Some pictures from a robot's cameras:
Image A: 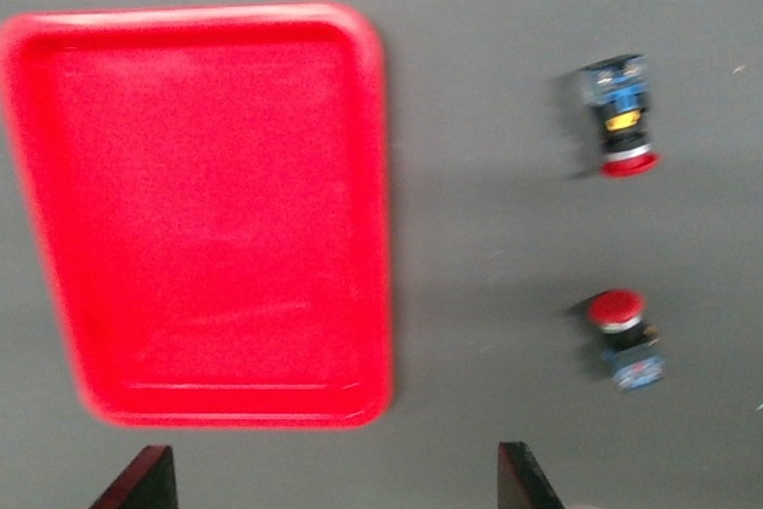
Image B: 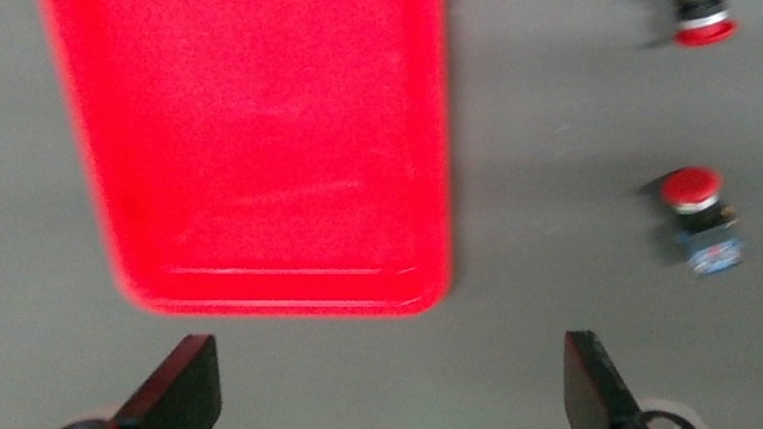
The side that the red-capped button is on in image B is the right.
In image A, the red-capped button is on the right.
